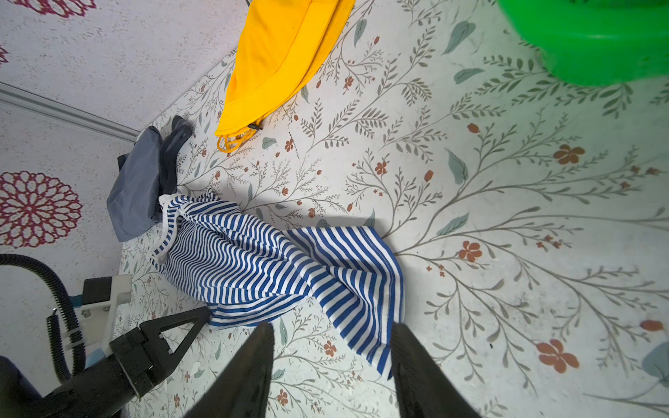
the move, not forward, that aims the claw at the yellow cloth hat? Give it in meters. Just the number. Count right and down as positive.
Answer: (-0.061, -0.146)
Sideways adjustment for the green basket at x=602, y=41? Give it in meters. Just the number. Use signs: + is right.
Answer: 0.115
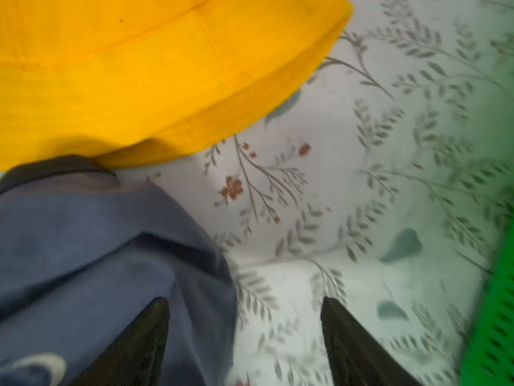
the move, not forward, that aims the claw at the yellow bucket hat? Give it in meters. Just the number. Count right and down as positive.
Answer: (-0.066, -0.084)
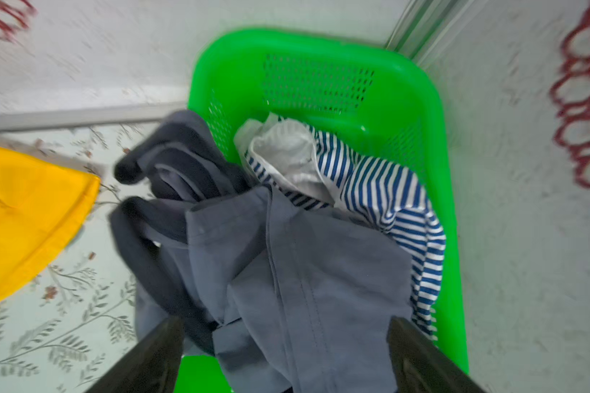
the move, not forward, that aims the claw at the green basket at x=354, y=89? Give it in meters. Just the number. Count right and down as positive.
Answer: (0.085, -0.064)
